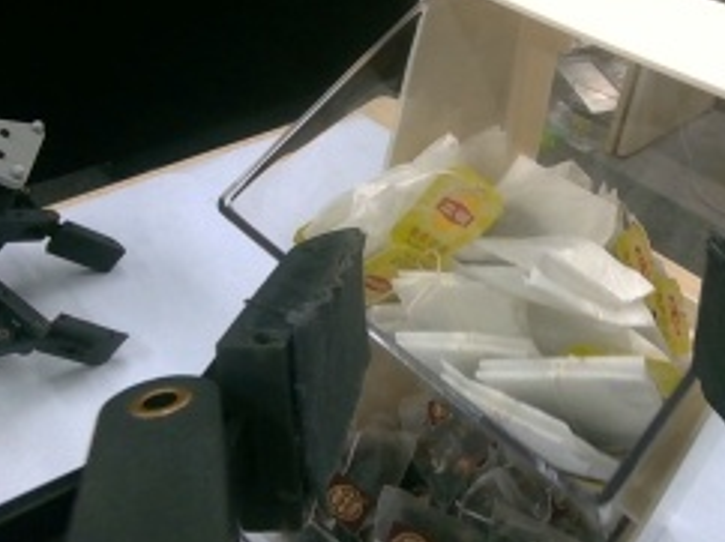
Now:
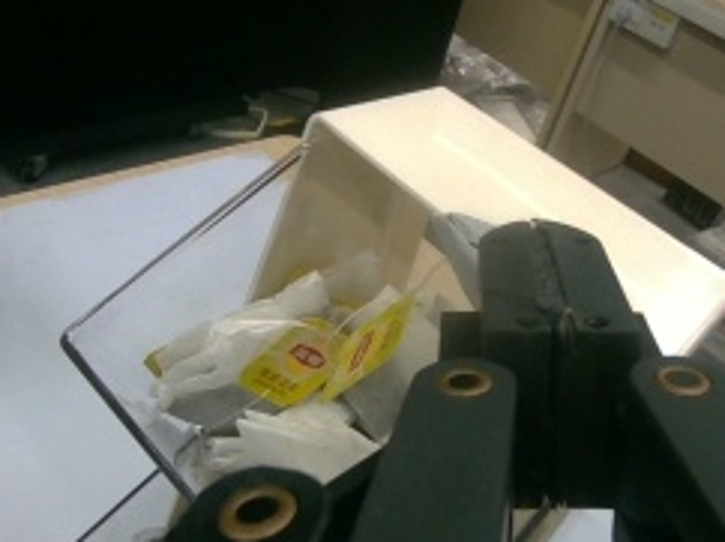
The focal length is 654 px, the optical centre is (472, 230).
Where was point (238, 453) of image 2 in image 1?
[395, 319]
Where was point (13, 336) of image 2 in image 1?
[158, 292]
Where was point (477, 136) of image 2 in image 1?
out of view
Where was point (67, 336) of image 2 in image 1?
[224, 201]
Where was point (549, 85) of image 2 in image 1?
hidden
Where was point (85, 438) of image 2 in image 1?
hidden
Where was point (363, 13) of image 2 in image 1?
out of view
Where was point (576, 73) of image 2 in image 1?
hidden
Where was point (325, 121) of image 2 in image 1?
out of view
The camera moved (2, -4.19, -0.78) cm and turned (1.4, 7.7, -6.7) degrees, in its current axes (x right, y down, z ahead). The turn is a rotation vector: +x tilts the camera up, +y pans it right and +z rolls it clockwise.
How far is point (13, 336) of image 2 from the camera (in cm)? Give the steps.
Same point in image 1: (158, 292)
Lens distortion: small
With the camera's turn undone = (158, 292) rotated by (-1.4, -7.7, 6.7) degrees = (34, 268)
Shift in y = 268 - 336 = -68 px
Pixels from centre = 268 - 230 = 38 px
Depth = (focal length * move down - pixels from centre * move ahead) / shift = (654 * (-4.19) - 38 * (-0.78)) / (-68) = (-2740.26 - (-29.64)) / (-68) = -2710.62 / (-68) = 39.9 cm
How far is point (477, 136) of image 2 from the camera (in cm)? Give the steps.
Same point in image 1: out of view, so can't triangulate
Depth ≈ 23.2 cm
